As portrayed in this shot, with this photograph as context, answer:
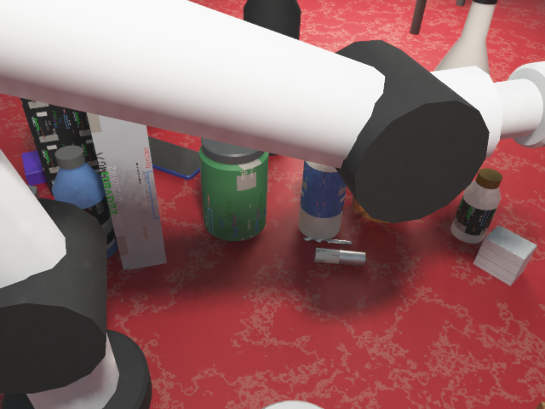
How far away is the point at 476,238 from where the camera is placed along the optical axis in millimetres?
653

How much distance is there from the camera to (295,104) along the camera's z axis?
27.8 cm

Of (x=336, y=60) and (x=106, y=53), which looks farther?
(x=336, y=60)

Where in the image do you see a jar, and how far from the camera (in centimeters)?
[233, 189], 58.1 centimeters

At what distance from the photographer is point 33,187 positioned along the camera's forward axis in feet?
2.28

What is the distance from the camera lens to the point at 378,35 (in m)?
1.32

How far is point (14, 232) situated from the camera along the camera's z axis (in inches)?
11.37

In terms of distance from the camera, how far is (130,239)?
56.6 cm

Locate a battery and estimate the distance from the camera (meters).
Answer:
(340, 256), 0.606 meters

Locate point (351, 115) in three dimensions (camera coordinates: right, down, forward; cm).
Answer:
(5.0, -5.6, 29.6)

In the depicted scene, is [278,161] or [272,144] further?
[278,161]

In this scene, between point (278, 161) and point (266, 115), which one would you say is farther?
point (278, 161)

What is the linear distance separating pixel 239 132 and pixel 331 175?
1.045 feet

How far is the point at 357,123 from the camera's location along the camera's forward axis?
0.30 meters

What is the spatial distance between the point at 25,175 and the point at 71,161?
0.28 m

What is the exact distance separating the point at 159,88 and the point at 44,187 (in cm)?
55.9

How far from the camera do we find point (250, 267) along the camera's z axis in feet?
1.99

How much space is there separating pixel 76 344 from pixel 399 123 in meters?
0.26

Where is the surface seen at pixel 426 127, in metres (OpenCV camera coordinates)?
(0.097, -0.049, 0.296)
